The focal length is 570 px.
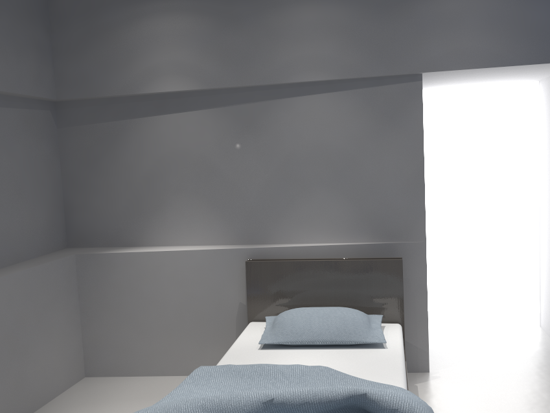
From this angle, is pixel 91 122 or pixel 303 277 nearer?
pixel 303 277

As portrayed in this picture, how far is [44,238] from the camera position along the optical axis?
4.06 m

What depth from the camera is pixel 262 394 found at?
2290 mm

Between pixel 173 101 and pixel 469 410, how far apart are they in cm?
277

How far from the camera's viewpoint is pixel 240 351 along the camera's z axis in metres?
3.25

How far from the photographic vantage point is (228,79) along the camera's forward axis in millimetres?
3913

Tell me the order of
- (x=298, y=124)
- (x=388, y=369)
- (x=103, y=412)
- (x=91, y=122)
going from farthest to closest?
(x=91, y=122)
(x=298, y=124)
(x=103, y=412)
(x=388, y=369)

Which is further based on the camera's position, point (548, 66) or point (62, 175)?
point (62, 175)

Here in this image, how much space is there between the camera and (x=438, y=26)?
3.67 meters

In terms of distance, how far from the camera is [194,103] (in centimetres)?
405

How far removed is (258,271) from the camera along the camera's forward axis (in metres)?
3.85

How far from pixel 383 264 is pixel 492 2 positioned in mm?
1768

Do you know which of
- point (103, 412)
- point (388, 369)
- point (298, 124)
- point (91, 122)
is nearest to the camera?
point (388, 369)

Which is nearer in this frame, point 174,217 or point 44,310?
point 44,310

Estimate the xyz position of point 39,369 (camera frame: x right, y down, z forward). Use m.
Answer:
(-1.50, 1.04, 3.63)

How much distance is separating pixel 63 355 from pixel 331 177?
2.18 metres

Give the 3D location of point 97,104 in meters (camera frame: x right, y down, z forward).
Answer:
(-1.30, -0.75, 4.19)

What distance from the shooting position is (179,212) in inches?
163

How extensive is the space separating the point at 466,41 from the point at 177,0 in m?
1.92

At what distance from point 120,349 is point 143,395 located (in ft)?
1.48

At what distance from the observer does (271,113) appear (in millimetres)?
3952

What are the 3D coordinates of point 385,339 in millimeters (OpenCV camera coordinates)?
(645, 774, 3352)

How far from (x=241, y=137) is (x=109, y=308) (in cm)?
153
